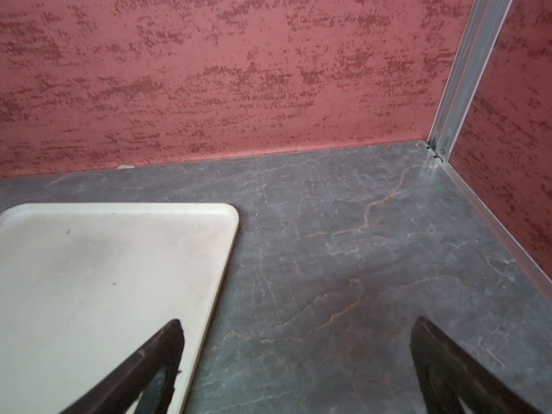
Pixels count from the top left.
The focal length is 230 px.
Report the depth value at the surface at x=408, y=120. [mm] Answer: 419 mm
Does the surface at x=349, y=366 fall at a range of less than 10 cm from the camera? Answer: No
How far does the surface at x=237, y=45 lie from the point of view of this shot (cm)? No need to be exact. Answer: 35 cm
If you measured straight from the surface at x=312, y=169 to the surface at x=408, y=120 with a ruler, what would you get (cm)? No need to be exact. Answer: 21 cm
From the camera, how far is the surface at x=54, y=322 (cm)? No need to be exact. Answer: 26 cm
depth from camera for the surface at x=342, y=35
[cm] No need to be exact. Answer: 33 cm
